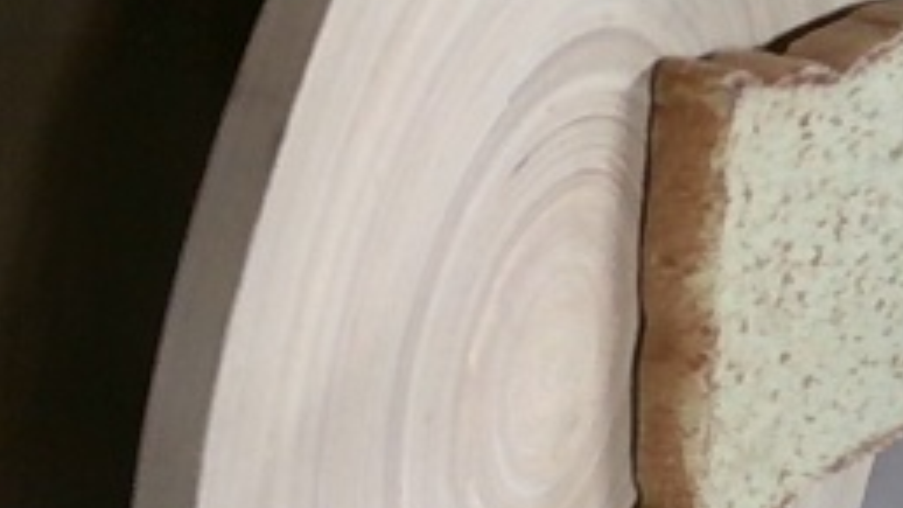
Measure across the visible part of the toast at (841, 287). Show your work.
True size: about 11.0 cm
Edge pixels: (832, 472), (857, 6)
Apparent size = sqrt((857 - 832)^2 + (472 - 6)^2) = 467 px
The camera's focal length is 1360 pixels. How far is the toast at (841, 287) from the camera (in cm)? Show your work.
Distance from the camera = focal length * true size / apparent size = 1360 * 11.0 / 467 = 32.0 cm
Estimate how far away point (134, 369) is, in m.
0.192
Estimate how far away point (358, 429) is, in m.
0.210
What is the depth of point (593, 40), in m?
0.245
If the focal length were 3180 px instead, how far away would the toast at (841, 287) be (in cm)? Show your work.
Distance from the camera = focal length * true size / apparent size = 3180 * 11.0 / 467 = 74.9 cm
